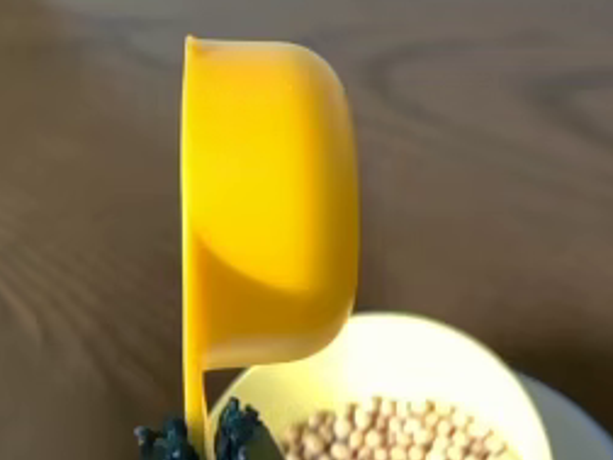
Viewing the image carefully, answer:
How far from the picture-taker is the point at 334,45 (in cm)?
52.5

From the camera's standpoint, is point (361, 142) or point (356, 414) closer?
point (356, 414)

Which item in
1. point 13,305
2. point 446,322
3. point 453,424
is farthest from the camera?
point 13,305

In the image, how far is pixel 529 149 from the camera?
15.94 inches

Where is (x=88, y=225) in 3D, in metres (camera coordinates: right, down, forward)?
(-0.147, -0.003, 0.516)

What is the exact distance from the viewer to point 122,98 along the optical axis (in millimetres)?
597

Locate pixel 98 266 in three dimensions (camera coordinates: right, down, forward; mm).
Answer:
(-132, 23, 488)

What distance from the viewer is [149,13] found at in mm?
663

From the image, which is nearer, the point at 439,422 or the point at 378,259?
the point at 439,422

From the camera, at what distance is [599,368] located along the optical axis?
0.325 metres

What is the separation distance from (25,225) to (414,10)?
30.4cm

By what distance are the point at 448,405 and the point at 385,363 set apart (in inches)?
1.03

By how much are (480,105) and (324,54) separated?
4.96 inches

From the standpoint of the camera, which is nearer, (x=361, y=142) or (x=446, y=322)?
(x=446, y=322)

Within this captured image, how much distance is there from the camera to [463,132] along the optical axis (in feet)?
1.412

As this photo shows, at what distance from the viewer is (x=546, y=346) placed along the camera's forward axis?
0.339 meters

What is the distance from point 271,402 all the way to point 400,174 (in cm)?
18.5

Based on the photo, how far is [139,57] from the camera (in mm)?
623

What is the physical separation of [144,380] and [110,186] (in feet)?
0.562

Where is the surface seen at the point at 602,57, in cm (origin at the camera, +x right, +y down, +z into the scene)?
(14.7, -8.8, 42.3)

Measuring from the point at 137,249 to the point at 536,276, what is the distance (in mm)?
236

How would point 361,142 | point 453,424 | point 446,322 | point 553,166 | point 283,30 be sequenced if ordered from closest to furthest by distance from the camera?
point 453,424
point 446,322
point 553,166
point 361,142
point 283,30

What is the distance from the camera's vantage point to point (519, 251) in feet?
1.221
